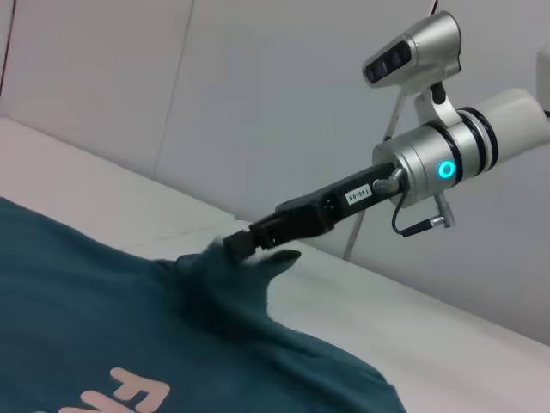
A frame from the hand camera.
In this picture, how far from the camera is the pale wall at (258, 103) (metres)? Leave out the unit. 0.846
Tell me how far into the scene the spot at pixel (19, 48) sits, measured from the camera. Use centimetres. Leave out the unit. 101.5
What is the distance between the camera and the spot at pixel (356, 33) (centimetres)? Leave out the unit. 77.3
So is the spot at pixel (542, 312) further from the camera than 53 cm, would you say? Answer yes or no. yes
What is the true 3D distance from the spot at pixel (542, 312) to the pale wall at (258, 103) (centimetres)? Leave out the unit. 51.6
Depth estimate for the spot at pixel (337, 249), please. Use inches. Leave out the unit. 32.4
